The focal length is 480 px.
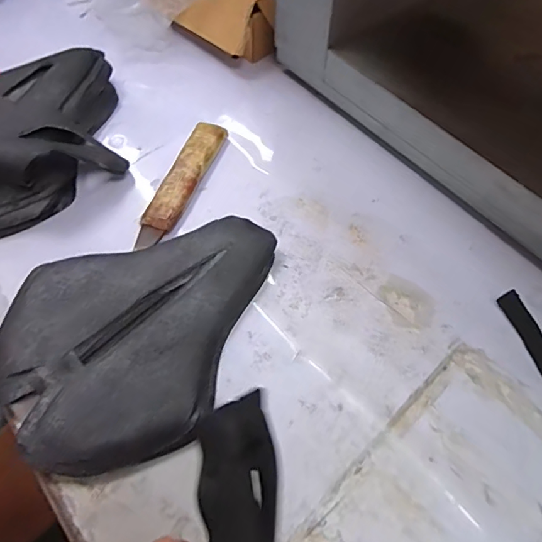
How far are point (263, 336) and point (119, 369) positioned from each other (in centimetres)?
12.6

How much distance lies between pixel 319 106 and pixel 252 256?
279 mm

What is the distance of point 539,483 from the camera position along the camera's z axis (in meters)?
0.412

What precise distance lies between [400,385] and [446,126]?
26.5 centimetres

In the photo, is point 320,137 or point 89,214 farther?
point 320,137

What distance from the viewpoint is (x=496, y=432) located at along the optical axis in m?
0.428

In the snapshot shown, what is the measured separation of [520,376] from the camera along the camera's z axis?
1.478 ft

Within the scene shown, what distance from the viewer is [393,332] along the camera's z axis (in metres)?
0.471

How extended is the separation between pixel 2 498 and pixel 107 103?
515 mm

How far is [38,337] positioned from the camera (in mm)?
432

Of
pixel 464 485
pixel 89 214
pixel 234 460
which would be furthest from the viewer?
pixel 89 214

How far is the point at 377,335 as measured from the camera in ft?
1.537

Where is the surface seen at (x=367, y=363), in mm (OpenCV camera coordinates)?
(91, 82, 455)

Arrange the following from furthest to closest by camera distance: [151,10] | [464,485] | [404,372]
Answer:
[151,10], [404,372], [464,485]

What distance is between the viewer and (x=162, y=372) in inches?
16.57

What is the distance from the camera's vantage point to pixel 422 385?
44.6 centimetres

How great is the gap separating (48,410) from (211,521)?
0.714 feet

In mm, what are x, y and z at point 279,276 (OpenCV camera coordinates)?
(11, 3, 498)

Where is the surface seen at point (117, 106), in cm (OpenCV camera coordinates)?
(-19.8, -21.7, 61.5)

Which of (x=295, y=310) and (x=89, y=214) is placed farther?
(x=89, y=214)

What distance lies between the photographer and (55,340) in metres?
0.433

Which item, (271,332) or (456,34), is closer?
(271,332)

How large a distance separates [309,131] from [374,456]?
38.4 centimetres
